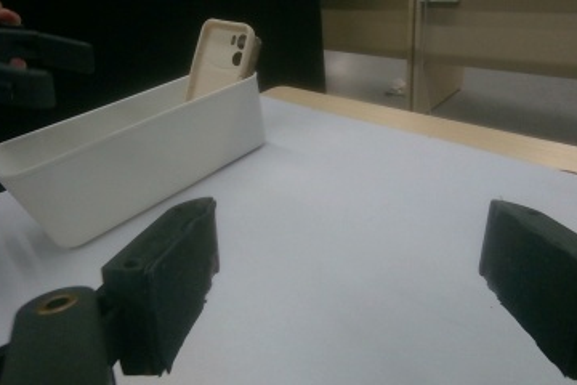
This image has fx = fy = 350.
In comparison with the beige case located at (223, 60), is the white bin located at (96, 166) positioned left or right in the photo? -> left
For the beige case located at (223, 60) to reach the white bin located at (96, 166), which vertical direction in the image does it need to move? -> down
